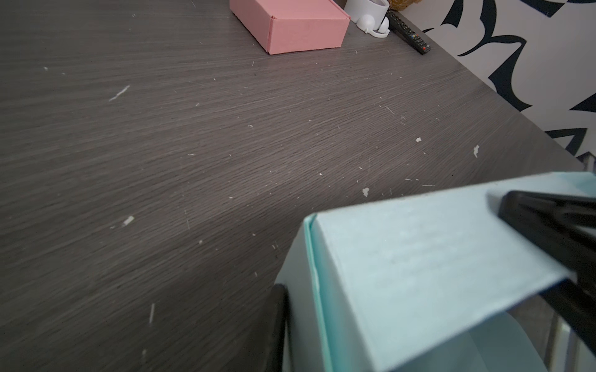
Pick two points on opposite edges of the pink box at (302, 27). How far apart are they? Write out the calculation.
Actual size: about 15.8 cm
Edge pixels: (246, 27), (347, 27)
Size in pixels = 347 - 246 = 101 px
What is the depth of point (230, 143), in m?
0.191
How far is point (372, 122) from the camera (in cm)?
27.7
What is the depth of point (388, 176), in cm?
23.3
